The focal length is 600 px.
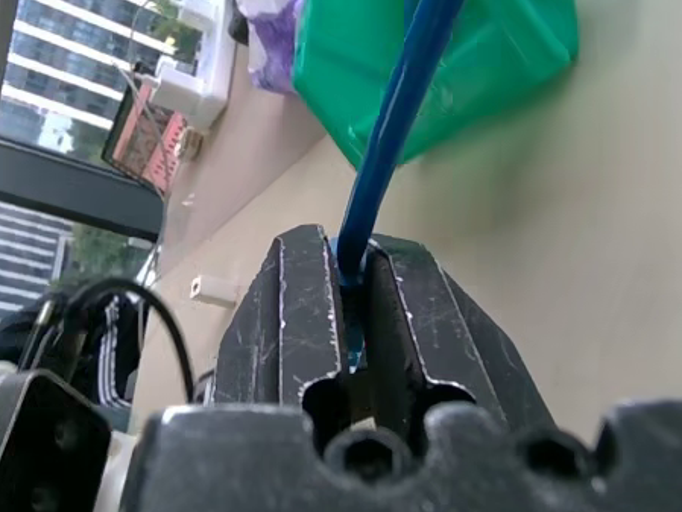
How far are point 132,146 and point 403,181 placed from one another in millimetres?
720

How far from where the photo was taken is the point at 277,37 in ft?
1.380

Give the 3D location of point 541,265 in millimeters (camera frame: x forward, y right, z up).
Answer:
(234, 76, -3)

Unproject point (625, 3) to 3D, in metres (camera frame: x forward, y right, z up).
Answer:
(0.230, 0.107, 0.096)

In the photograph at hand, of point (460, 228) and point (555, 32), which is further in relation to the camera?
point (460, 228)

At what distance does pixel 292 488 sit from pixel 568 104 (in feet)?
0.755

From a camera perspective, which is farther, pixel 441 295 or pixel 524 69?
pixel 524 69

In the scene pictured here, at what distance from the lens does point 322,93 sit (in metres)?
0.286

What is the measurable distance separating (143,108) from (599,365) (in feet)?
2.620

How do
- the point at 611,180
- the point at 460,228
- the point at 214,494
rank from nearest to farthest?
the point at 214,494, the point at 611,180, the point at 460,228

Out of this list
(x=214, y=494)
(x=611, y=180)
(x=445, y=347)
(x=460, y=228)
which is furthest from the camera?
(x=460, y=228)

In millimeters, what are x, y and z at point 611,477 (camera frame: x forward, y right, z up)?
(50, 22, -18)

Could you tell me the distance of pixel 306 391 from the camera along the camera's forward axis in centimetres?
6.2

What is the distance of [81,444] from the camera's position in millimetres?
172

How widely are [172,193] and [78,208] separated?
669 millimetres

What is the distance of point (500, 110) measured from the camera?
0.252m

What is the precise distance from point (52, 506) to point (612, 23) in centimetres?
25.2

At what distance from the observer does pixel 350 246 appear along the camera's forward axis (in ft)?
0.304

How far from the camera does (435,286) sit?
8.0 centimetres

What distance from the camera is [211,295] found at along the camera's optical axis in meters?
0.467

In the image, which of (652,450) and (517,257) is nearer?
(652,450)

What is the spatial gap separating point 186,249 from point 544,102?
1.475 feet

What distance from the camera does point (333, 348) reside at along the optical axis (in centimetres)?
6.7
